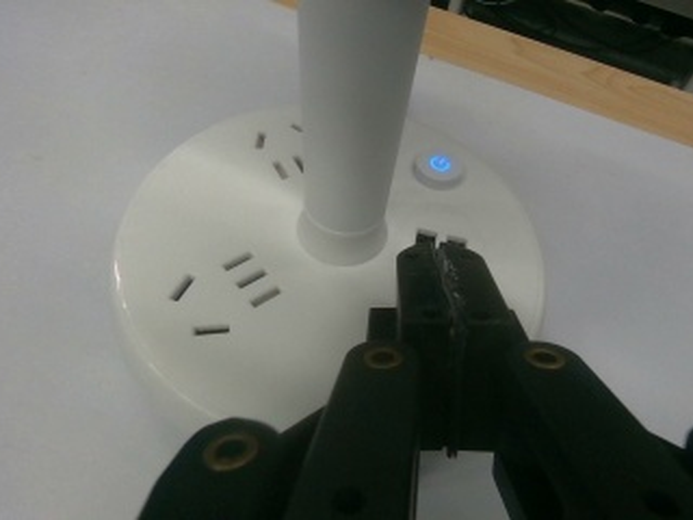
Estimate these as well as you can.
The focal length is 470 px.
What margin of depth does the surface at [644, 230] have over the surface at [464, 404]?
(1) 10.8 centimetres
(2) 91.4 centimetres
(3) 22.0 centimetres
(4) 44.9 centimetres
1
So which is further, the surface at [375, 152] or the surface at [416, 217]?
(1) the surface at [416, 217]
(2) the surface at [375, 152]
1
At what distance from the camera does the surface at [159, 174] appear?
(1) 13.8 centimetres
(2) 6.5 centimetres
1
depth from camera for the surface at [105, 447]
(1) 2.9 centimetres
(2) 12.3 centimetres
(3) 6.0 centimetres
2
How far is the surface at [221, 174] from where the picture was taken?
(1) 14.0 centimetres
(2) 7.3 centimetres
1
